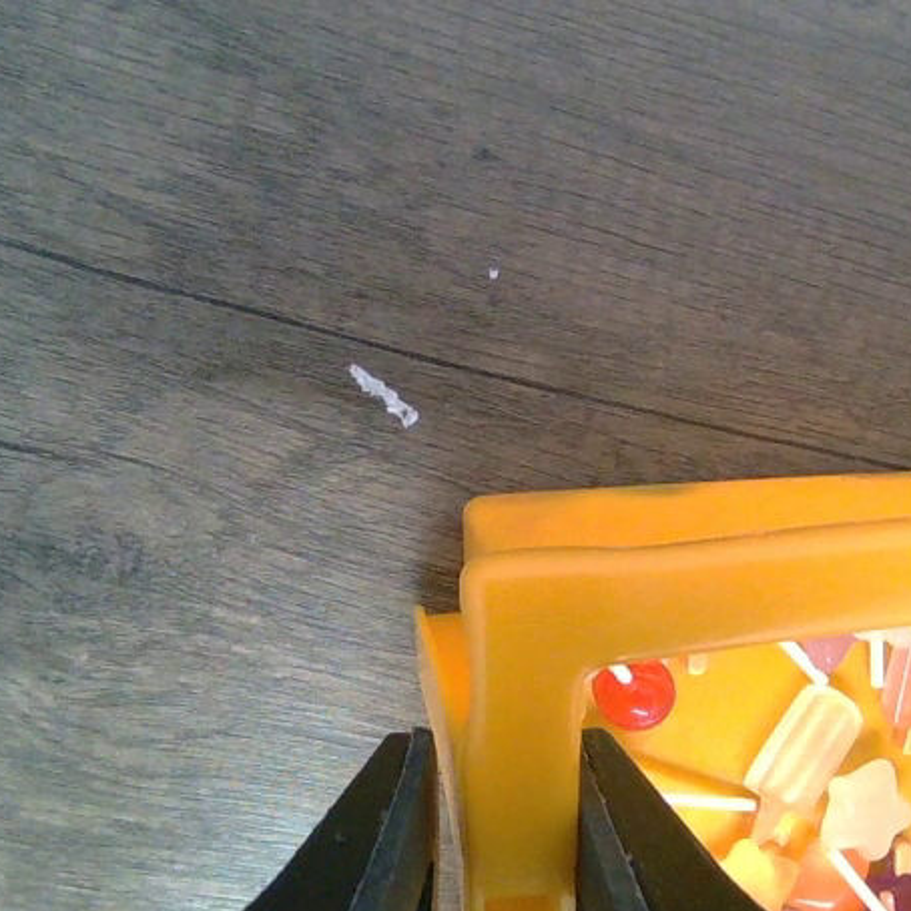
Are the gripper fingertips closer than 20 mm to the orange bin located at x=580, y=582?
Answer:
no
